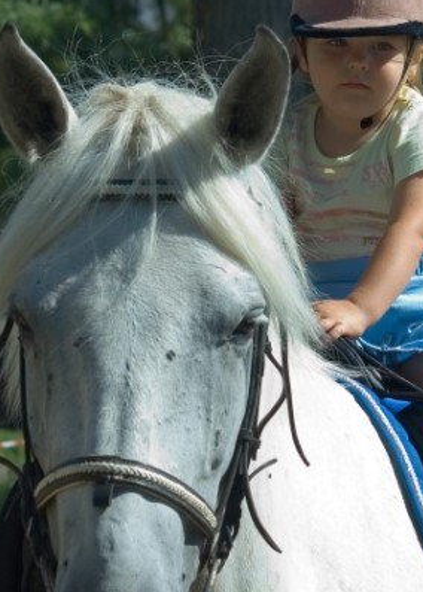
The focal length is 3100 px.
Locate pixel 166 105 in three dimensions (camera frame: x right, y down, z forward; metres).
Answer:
(-0.08, -0.32, 5.13)

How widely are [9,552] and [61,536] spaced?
1.86 meters

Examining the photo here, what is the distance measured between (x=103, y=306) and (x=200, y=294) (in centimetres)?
17

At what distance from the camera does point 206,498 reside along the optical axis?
4614mm

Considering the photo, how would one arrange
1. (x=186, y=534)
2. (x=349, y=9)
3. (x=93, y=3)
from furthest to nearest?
(x=93, y=3) > (x=349, y=9) > (x=186, y=534)

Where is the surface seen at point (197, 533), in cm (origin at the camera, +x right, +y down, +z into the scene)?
(-2, 35, 459)

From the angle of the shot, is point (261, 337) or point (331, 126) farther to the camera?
point (331, 126)

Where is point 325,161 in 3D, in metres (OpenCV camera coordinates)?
(0.24, -0.29, 6.63)

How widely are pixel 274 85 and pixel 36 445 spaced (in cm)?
69

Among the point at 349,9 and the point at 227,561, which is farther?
the point at 349,9

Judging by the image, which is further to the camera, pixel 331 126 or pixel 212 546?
pixel 331 126

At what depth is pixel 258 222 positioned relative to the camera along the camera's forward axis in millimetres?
5027

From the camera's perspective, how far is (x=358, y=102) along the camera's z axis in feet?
21.2

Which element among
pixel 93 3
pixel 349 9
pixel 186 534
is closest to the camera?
pixel 186 534

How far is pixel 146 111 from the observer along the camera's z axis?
510 cm

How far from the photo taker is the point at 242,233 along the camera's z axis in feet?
16.1

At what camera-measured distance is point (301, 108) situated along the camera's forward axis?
22.8 feet

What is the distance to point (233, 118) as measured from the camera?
16.7 ft

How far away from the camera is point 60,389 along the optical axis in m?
4.65

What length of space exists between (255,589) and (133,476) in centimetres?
80

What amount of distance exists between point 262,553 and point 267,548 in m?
0.03

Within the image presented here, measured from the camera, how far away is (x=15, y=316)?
4.87 metres

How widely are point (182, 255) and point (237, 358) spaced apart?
0.59 ft
